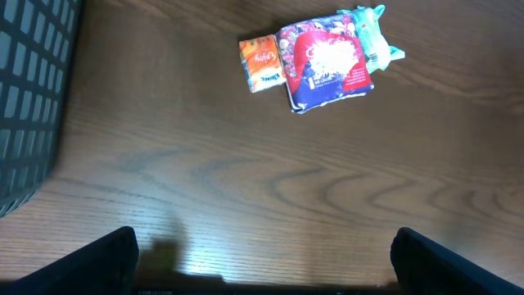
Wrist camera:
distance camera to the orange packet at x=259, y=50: 38.5 centimeters
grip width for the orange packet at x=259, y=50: 5.4 centimeters
